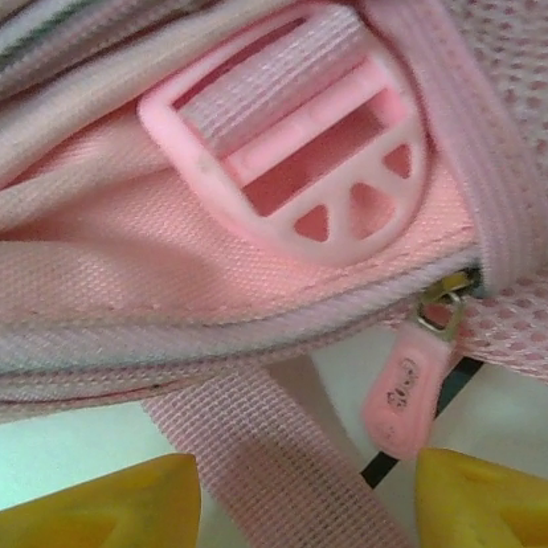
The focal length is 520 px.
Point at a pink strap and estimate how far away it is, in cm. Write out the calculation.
Pixel: (248, 441)
Edges: (241, 531), (349, 454)
Size in pixels = √((349 − 241)² + (531 − 454)²) = 133 px
Physical size ≈ 2.5 cm
Distance = focal length × physical size ÷ size in pixels = 520 × 2.5 ÷ 133 = 9.8 cm
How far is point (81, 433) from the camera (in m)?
0.102
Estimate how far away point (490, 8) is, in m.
0.071
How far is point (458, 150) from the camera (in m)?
0.067
